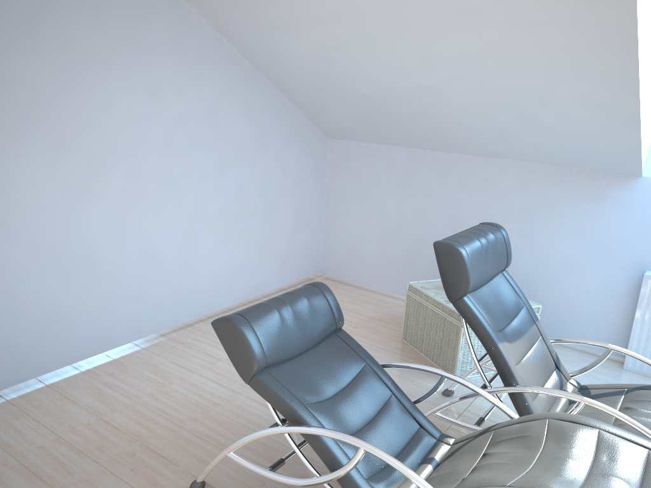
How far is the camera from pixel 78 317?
384 cm

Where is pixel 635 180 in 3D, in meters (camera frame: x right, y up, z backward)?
(2.35, 0.49, -4.28)

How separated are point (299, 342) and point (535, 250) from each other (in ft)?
9.32

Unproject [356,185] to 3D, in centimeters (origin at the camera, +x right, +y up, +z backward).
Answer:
(32, 59, -572)

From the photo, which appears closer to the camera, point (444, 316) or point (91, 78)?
point (91, 78)

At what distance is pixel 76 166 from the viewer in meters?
3.60

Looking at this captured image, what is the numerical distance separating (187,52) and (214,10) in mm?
360

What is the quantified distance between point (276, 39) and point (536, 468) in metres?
3.29

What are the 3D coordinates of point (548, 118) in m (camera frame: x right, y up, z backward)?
(1.54, 0.87, -3.89)

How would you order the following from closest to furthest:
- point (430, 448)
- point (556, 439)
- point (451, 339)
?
point (556, 439), point (430, 448), point (451, 339)

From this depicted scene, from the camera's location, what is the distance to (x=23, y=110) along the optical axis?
10.7 ft

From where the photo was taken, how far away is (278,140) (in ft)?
17.0

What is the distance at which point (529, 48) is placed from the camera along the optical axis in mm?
3195

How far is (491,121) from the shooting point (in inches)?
166

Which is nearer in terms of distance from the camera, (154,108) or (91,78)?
(91,78)

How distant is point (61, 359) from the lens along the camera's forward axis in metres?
3.80

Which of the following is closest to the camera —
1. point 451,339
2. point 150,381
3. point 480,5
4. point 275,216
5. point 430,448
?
point 430,448

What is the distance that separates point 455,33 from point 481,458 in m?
2.33

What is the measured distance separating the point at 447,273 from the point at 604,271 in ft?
7.44

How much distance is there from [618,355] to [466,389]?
1513mm

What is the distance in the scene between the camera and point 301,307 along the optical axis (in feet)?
9.32

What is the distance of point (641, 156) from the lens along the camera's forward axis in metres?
3.96

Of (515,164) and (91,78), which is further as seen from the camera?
(515,164)
